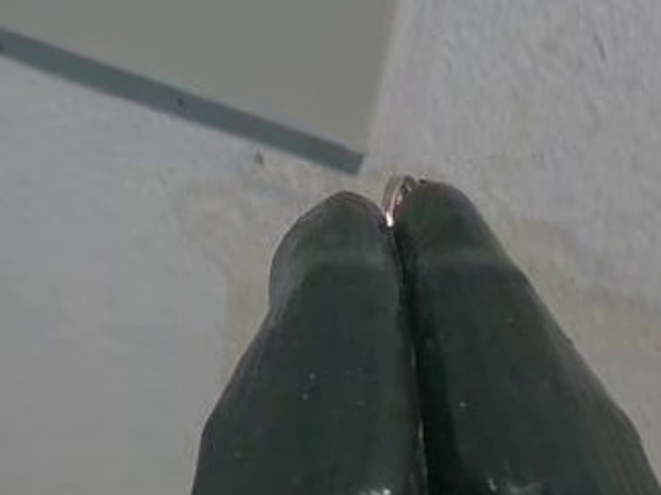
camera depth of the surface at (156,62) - 27.0 cm
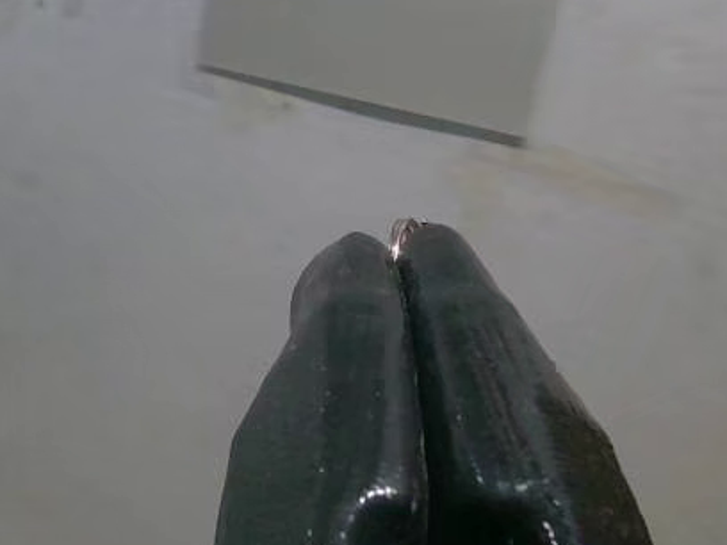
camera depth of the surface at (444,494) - 6.2 cm
